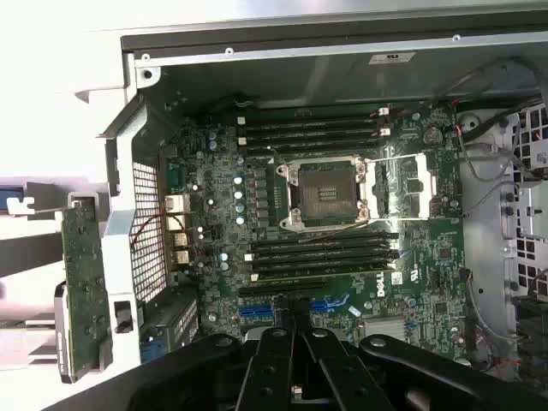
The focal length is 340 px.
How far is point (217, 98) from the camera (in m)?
0.297
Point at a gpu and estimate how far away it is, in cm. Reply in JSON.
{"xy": [85, 287], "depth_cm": 30.7}
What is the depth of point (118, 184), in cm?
22.1
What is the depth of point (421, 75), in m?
0.277
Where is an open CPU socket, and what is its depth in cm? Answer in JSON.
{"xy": [324, 193], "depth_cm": 34.9}
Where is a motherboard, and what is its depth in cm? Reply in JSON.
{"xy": [215, 213], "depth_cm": 35.0}
